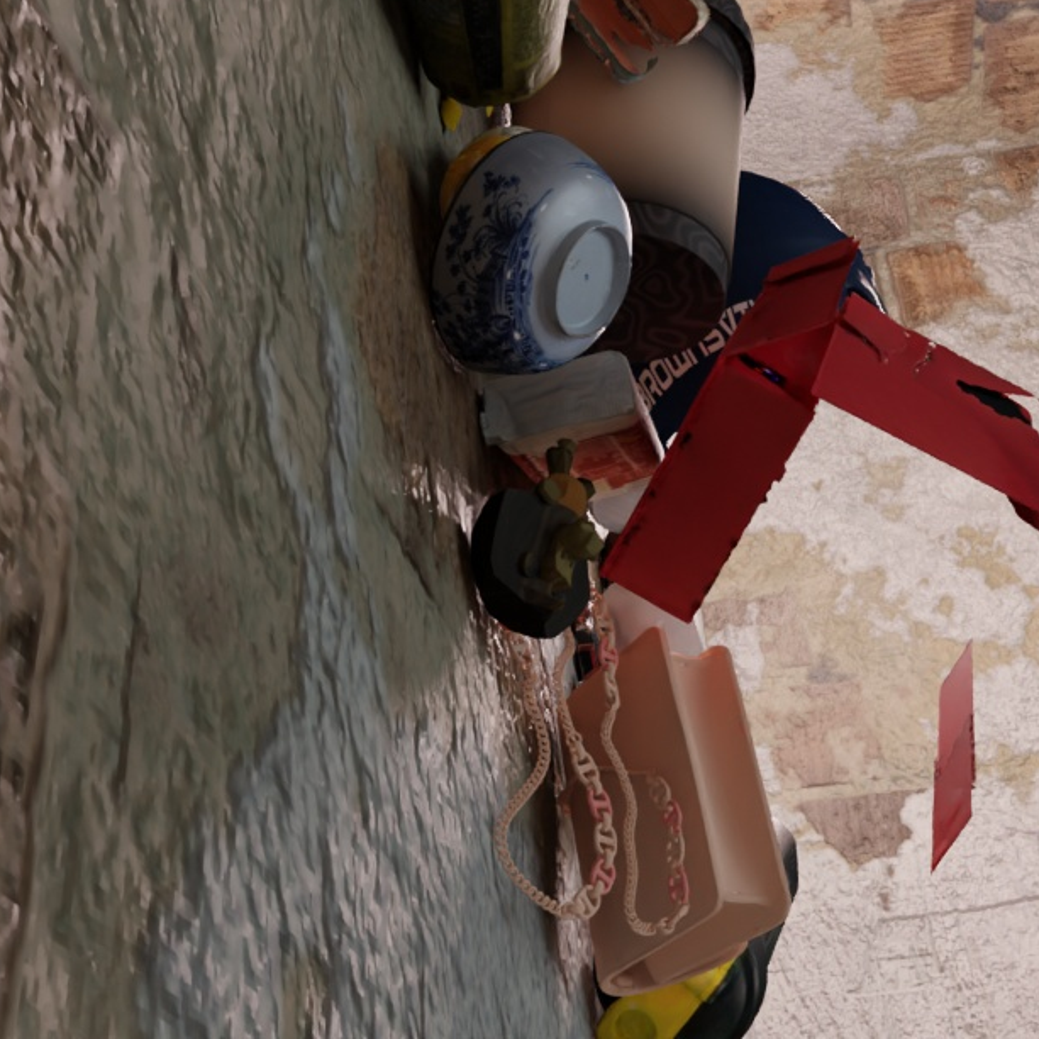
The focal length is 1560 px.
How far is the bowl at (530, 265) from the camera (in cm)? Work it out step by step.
Endpoints: (516, 126), (516, 375)
Actual size ≈ 11.1 cm
Size in the image = 375 - 126 = 249 px
Distance = focal length * actual size / size in the image = 1560 * 11.1 / 249 = 69.5 cm
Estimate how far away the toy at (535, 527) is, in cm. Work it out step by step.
Endpoints: (553, 445), (553, 638)
Actual size ≈ 8.6 cm
Size in the image = 638 - 445 = 193 px
Distance = focal length * actual size / size in the image = 1560 * 8.6 / 193 = 69.5 cm
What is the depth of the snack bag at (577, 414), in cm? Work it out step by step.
Endpoints: (480, 425), (653, 425)
Actual size ≈ 9.6 cm
Size in the image = 653 - 480 = 173 px
Distance = focal length * actual size / size in the image = 1560 * 9.6 / 173 = 86.6 cm
